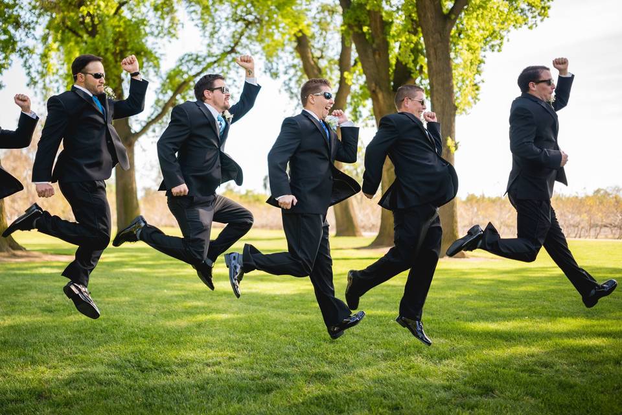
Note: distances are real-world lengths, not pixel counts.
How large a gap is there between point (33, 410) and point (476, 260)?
49.2 ft

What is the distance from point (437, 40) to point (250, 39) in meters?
14.1

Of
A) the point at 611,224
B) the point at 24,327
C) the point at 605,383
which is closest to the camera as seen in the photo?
the point at 605,383

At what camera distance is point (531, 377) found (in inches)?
219

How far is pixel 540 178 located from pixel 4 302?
8.29 metres

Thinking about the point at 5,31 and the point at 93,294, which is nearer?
the point at 93,294

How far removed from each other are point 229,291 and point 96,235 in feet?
20.0

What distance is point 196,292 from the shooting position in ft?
38.2

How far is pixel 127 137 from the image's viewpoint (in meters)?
26.0

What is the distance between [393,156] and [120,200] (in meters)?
21.6

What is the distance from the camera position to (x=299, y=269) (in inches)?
216

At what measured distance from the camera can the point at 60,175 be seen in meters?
5.85

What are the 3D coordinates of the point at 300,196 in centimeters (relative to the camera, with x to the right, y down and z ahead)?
(-9, -10, 547)

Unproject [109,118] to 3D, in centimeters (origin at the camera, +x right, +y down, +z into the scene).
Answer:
(-196, -86, 598)

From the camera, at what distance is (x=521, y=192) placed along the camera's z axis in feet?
20.4

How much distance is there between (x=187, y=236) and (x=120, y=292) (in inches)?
241

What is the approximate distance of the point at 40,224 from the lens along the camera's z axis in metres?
6.00

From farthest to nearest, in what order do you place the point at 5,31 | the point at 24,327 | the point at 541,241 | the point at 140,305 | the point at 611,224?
the point at 611,224 > the point at 5,31 > the point at 140,305 > the point at 24,327 > the point at 541,241

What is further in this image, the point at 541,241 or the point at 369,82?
the point at 369,82

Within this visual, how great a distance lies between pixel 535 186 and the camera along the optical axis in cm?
616

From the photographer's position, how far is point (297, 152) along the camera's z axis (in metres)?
5.57

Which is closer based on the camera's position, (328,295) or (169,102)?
(328,295)

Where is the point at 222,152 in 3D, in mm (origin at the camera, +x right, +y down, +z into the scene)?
(-862, -534, 6000)
